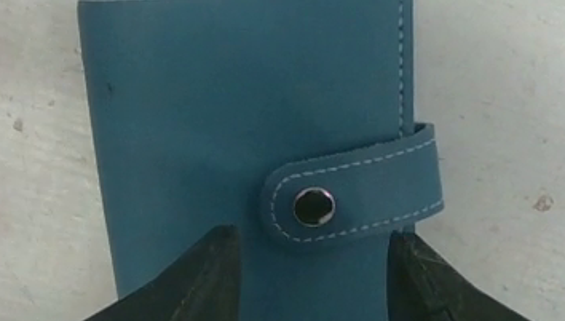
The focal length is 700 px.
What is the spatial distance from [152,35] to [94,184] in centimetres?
4.7

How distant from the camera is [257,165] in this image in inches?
6.39

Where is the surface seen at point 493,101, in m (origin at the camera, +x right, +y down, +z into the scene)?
(0.057, -0.016, 0.182)

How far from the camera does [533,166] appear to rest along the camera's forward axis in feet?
0.616

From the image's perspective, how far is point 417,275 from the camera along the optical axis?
0.110 m

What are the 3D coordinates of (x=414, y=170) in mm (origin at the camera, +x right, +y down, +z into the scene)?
(32, 2, 165)

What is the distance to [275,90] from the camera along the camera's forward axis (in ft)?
0.519

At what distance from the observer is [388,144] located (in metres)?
0.162

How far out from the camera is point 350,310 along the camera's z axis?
0.174 metres

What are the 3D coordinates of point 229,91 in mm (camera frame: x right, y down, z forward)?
(-12, -15, 158)

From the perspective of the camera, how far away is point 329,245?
0.166 metres

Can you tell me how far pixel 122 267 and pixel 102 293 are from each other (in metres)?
0.023

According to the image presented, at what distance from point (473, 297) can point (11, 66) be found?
0.125m

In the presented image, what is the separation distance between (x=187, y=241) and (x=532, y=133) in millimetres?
96

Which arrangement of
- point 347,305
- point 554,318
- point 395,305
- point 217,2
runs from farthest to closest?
point 554,318 > point 347,305 > point 217,2 > point 395,305

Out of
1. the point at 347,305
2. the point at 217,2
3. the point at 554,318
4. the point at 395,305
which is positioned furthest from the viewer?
the point at 554,318

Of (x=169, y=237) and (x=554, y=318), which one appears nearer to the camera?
(x=169, y=237)

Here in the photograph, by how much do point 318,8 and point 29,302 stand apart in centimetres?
10.9

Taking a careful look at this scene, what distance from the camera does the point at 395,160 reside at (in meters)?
0.162

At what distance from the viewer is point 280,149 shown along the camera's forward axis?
0.162m

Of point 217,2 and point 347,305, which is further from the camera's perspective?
point 347,305

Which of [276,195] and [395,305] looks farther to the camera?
[276,195]

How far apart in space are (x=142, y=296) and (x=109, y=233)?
6.9 centimetres
